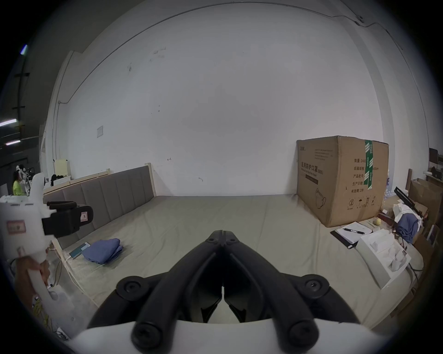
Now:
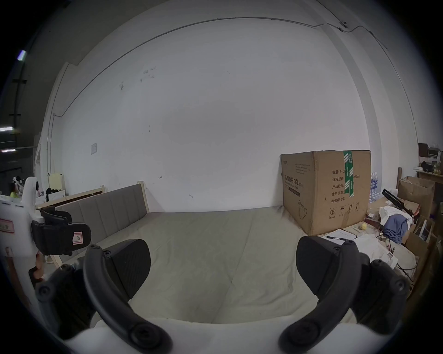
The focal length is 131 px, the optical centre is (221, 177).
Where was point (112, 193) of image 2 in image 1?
[117, 174]
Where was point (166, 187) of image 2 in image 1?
[175, 169]
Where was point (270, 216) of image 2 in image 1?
[284, 204]
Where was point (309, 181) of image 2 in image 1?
[331, 167]
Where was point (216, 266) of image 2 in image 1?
hidden
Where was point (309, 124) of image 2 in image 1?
[327, 112]
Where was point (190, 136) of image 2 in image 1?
[202, 116]
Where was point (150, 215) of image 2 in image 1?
[157, 198]
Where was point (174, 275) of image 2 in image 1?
hidden
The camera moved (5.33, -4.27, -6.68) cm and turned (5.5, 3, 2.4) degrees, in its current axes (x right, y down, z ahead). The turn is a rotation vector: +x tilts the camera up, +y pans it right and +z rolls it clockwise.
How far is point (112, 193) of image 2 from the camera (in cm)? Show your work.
Match in image 1: (117, 174)
Lens distortion: too large to triangulate
Estimated depth: about 90.0 cm
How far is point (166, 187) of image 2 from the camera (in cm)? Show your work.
Match in image 1: (175, 169)
Lens distortion: small
With the camera's turn undone = (175, 169) rotated by (-5.5, -3, -2.4) degrees = (167, 184)
Parallax in y = 184 - 187 = -3 px, too small to triangulate
Estimated depth: about 134.5 cm
